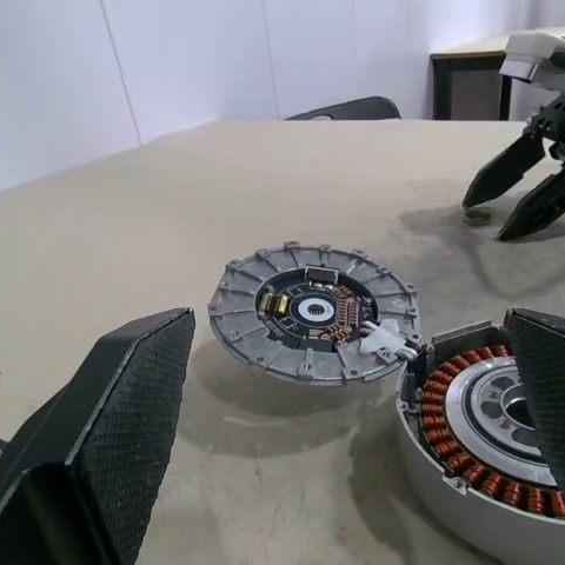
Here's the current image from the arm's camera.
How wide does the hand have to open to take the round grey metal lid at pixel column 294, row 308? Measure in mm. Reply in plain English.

The round grey metal lid at pixel column 294, row 308: about 85 millimeters.

